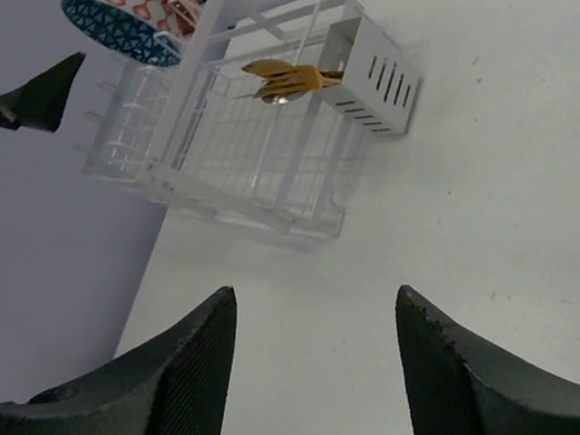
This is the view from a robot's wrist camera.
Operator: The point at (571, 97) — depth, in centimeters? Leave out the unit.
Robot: 44.1
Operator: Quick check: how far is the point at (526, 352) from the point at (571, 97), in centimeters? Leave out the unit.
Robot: 23.0
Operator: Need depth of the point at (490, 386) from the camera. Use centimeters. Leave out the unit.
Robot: 7.4
